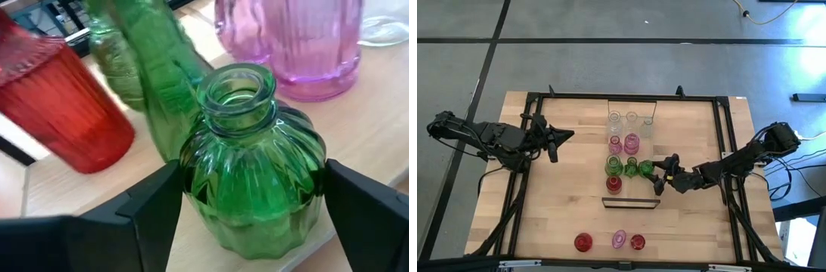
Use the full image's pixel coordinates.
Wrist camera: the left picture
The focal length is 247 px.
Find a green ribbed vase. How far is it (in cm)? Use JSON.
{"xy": [251, 185], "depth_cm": 8.9}
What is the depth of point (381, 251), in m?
0.070
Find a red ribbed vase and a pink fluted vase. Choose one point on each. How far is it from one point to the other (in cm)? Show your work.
Red ribbed vase: pixel (59, 106), depth ≈ 15.5 cm
Pink fluted vase: pixel (298, 45), depth ≈ 15.9 cm
Offset across the image ≈ 15.8 cm
Depth offset = 15.9 - 15.5 = 0.4 cm
Distance = √(offset across the image² + depth offset²) = √(15.8² + 0.4²) = 15.8 cm
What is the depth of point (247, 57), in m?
0.226
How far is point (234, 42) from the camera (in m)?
0.218
